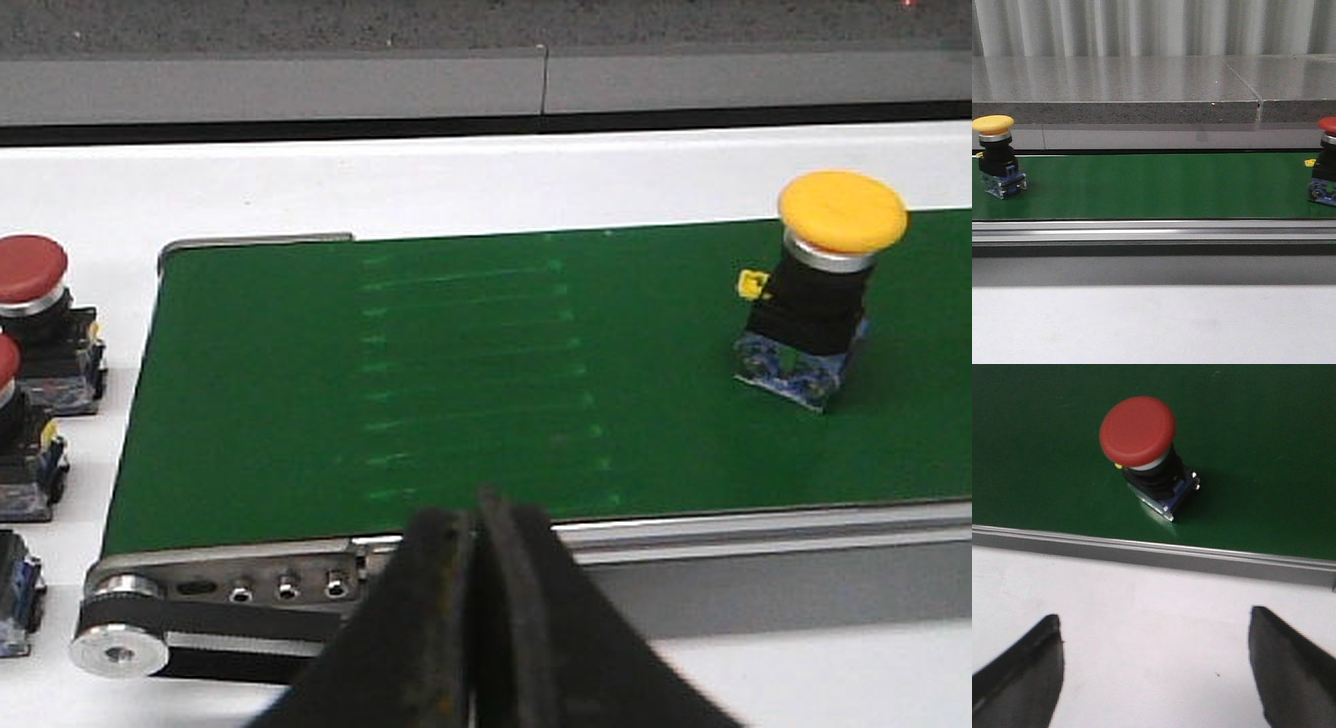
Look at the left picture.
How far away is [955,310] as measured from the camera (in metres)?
0.387

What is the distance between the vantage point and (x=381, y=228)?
0.530m

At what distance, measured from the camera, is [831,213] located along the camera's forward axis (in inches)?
12.22

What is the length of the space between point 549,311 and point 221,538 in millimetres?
149

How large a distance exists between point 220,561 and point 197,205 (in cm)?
29.1

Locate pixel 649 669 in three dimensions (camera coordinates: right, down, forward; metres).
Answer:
(0.013, 0.024, 0.081)

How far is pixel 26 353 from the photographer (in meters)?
0.408

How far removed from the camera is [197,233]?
1.718 feet

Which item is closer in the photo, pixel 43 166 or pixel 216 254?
pixel 216 254

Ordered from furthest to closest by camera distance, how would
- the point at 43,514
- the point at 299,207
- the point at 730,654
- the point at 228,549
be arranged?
1. the point at 299,207
2. the point at 43,514
3. the point at 730,654
4. the point at 228,549

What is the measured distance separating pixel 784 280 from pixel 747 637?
5.13 inches

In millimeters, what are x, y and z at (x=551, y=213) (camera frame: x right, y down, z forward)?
(35, -81, 541)

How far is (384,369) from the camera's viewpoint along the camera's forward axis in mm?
362

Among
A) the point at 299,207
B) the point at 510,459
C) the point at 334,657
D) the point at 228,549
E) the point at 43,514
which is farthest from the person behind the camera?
the point at 299,207

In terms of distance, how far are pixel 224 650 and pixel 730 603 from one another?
182 mm

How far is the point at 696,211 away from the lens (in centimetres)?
54.4

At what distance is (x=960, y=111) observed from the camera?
0.616 m

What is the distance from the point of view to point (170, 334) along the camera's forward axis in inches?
14.72

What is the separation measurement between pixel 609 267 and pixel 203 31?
0.921ft

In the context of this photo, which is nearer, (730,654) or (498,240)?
(730,654)

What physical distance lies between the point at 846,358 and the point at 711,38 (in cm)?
27.9

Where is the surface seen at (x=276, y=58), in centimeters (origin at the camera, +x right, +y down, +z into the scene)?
(-11.6, -17.0, 55.4)

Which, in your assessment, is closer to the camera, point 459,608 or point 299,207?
point 459,608
